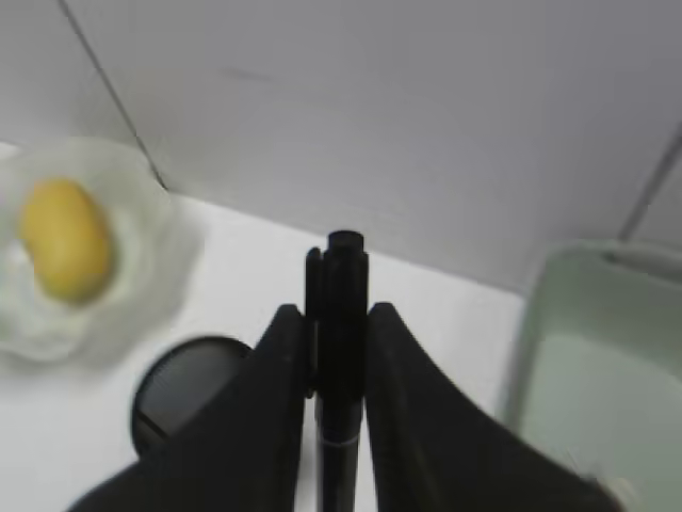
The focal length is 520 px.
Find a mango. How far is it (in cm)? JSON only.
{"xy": [67, 238], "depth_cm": 40.9}
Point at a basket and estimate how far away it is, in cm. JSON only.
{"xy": [597, 364], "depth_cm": 37.1}
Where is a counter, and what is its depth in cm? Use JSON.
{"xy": [257, 266], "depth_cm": 43.3}
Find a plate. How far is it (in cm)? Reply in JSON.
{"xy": [161, 229], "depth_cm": 45.6}
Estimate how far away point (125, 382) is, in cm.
39.0
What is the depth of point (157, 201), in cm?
47.0
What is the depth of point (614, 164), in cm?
29.2
